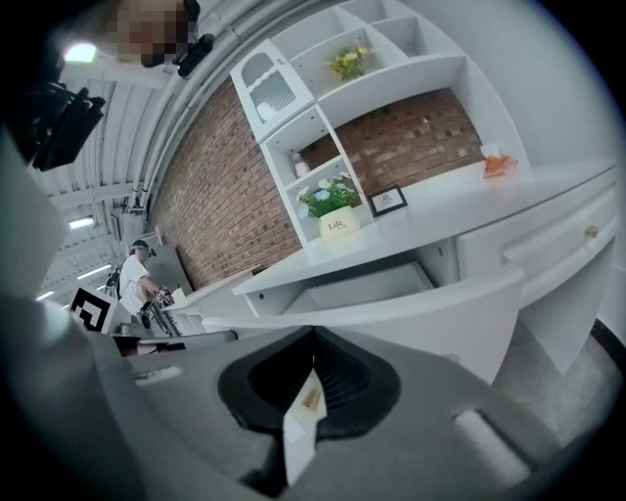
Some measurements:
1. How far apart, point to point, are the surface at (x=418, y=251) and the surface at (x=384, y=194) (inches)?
15.1 inches or so.
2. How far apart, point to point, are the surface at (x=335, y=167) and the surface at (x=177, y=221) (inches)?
85.2 inches or so.
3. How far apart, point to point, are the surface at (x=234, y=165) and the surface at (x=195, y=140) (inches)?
31.6 inches or so.
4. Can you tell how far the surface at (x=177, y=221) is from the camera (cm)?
Close to 154.4 centimetres.
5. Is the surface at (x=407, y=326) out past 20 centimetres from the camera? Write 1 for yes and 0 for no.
0
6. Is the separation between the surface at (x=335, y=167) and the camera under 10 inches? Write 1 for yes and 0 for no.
0
